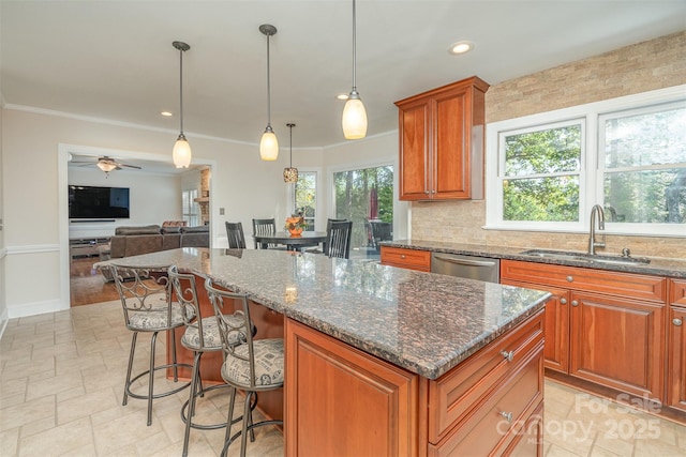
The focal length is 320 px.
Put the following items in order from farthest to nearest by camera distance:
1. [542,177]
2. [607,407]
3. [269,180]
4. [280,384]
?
[269,180]
[542,177]
[607,407]
[280,384]

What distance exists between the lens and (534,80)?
2855 millimetres

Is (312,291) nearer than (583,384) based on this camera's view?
Yes

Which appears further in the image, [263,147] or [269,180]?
[269,180]

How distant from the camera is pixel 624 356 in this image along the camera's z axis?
78.7 inches

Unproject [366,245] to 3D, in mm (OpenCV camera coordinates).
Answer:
(389, 289, 5414)

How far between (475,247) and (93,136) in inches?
189

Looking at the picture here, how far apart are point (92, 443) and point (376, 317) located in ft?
5.92

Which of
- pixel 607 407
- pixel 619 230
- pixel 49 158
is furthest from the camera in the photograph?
pixel 49 158

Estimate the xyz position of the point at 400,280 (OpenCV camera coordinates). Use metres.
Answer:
(0.28, 0.26, 1.58)

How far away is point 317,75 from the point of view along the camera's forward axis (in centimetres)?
289

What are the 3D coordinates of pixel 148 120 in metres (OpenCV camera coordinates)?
(-2.55, -1.42, 4.21)

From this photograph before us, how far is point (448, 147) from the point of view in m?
3.07

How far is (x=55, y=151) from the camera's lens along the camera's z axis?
12.9 ft

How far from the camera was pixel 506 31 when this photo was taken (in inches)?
86.6

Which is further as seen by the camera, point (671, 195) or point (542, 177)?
point (542, 177)

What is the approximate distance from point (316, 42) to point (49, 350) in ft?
11.4

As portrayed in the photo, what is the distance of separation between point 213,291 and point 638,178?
9.95 ft

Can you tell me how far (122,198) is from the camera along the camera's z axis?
31.5ft

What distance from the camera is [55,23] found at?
2100 millimetres

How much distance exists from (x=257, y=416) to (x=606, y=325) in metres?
2.25

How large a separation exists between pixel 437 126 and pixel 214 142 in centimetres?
361

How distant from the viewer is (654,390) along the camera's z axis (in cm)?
191
